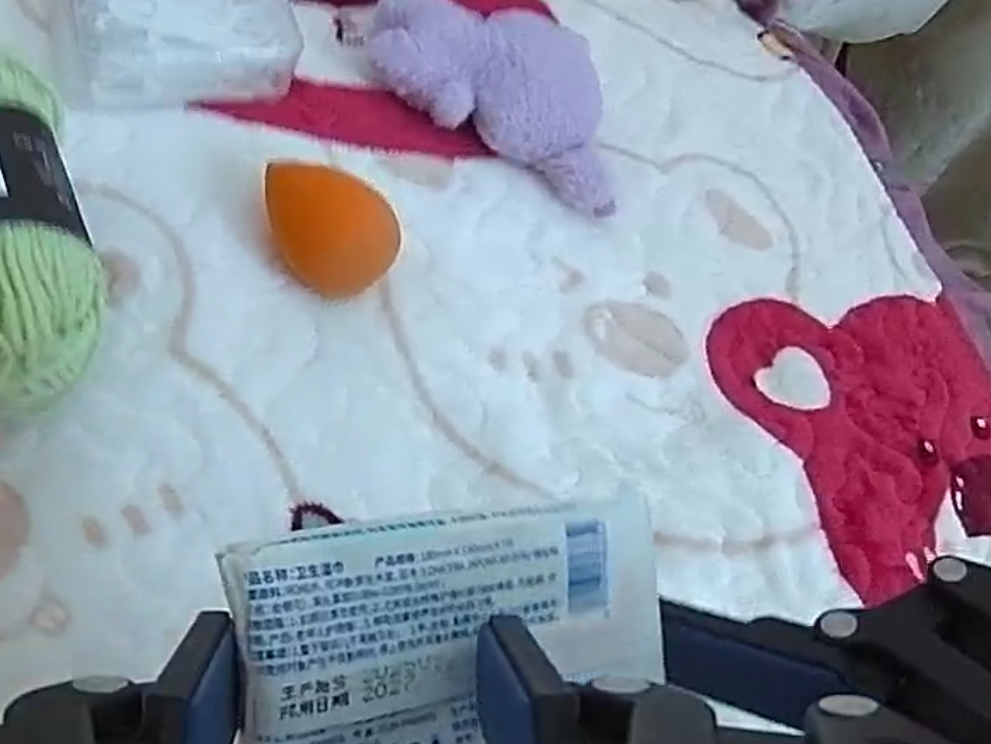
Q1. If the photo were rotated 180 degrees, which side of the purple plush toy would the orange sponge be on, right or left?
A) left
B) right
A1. B)

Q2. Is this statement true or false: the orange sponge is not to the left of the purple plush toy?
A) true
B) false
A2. B)

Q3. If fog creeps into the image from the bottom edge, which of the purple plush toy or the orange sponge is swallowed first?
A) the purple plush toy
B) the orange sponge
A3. B)

